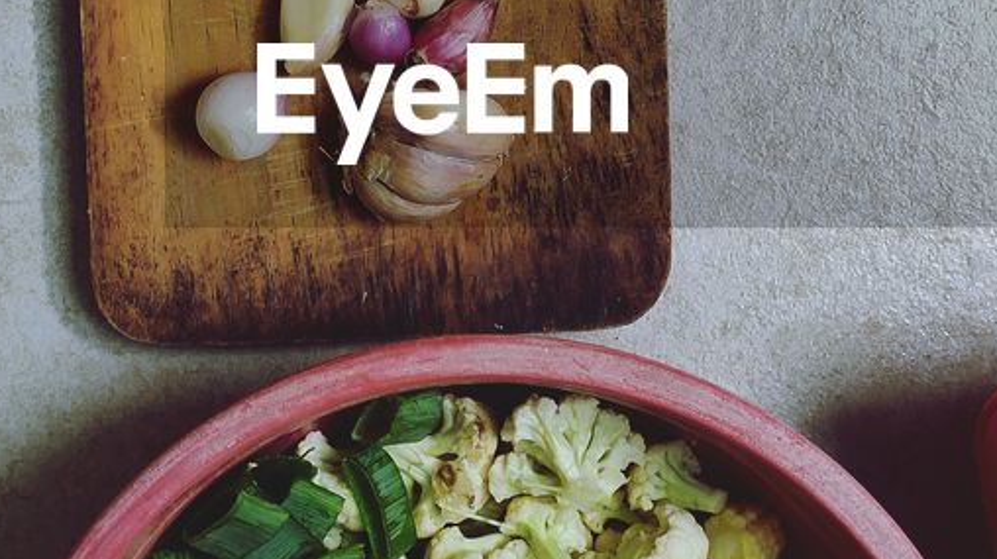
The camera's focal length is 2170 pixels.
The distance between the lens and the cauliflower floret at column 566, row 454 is 20.3 inches.
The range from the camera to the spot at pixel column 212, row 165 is 21.8 inches.
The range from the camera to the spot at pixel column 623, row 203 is 21.9 inches.
